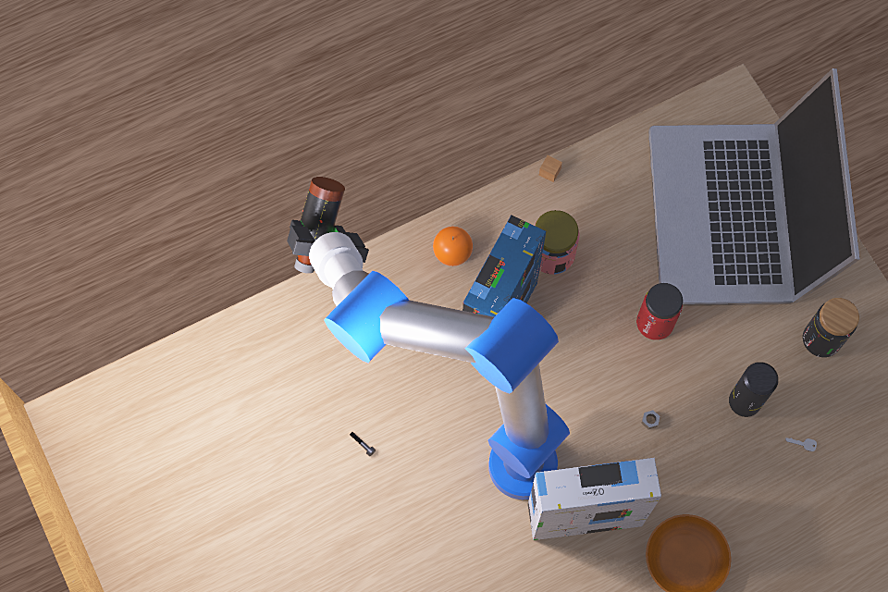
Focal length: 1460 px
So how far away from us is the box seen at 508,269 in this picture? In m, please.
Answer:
2.18 m
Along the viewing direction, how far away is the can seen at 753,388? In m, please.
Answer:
2.22 m
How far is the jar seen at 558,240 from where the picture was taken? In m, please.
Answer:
2.33 m
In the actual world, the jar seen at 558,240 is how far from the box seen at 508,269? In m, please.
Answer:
0.18 m
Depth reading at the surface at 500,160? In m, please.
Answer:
3.22 m
